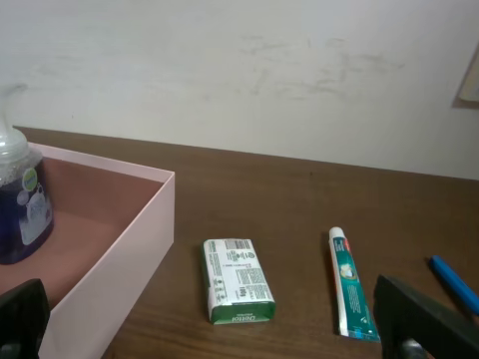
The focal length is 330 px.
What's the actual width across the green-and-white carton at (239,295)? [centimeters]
about 5.3 centimeters
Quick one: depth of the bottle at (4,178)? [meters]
about 0.294 meters
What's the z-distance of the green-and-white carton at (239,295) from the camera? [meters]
about 0.281 meters
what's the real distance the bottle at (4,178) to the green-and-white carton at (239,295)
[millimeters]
about 237 millimeters
